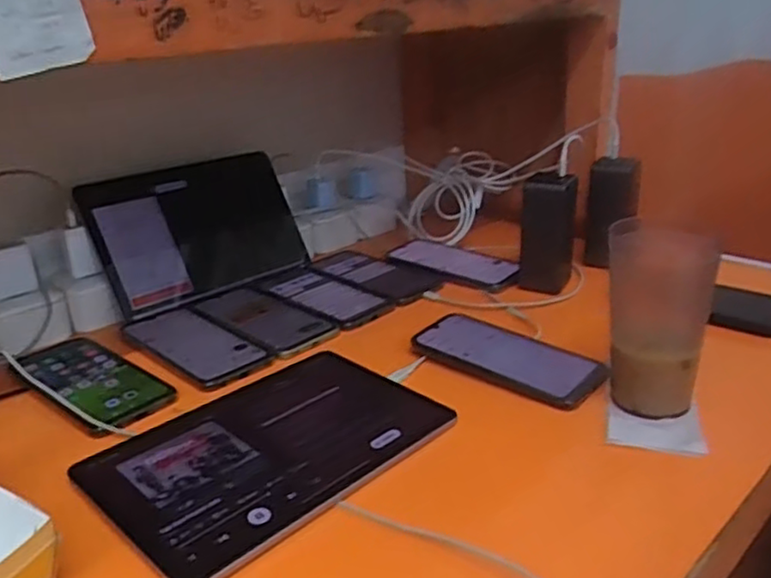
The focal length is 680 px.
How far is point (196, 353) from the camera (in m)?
0.662
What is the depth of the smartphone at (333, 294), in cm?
78.6
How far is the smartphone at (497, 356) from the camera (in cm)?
63.7
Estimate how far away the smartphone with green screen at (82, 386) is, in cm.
61.4
